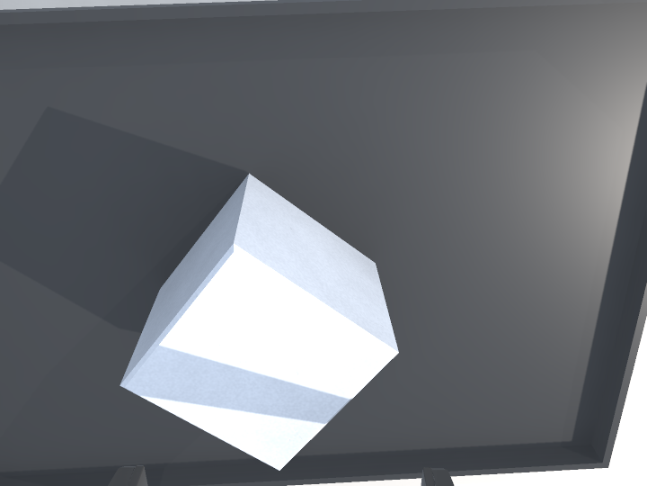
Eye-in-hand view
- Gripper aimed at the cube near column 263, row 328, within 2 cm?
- no
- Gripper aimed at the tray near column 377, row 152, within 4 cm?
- no
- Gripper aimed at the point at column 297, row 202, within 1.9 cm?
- no
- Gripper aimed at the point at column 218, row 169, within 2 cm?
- no
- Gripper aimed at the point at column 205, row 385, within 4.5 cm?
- yes
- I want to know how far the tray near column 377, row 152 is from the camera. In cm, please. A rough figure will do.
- about 17 cm
